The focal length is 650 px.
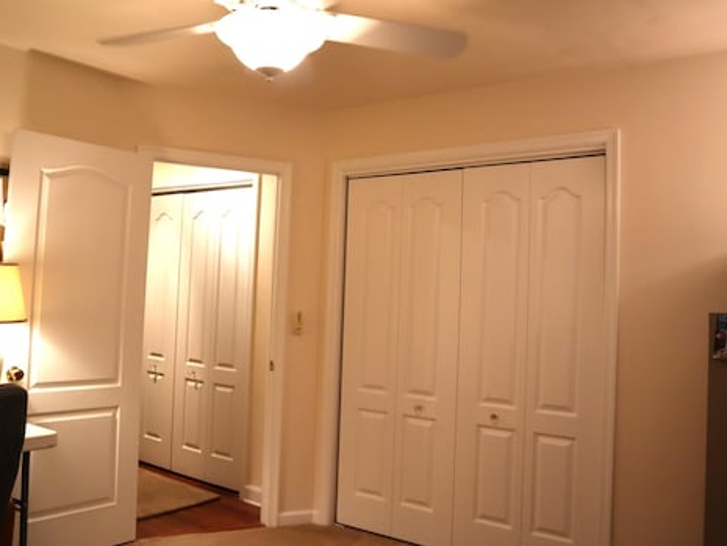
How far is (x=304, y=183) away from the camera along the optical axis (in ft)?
13.0

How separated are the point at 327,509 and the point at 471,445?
1.02 meters

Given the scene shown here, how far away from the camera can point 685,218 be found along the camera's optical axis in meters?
2.89

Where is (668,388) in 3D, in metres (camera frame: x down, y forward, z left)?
(0.51, 2.92, -1.35)

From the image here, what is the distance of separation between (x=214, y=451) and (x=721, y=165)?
3.53m

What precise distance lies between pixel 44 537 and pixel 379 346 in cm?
192

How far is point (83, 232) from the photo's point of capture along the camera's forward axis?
323cm

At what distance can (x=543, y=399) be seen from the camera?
128 inches

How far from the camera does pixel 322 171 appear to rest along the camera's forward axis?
4.00 meters

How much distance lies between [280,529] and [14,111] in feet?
8.63

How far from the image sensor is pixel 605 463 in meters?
3.02

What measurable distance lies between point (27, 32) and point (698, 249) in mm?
3118

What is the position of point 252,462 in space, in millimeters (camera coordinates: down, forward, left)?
(1246, 4341, 733)

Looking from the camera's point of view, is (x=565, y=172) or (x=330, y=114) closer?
(x=565, y=172)

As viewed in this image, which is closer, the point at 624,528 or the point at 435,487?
the point at 624,528

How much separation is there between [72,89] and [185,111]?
60 centimetres

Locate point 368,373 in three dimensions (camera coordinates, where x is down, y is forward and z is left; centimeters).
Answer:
(58, 383, -3)

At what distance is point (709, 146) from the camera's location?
2855 mm

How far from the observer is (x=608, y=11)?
97.7 inches

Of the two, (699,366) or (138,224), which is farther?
(138,224)

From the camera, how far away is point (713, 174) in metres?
2.84
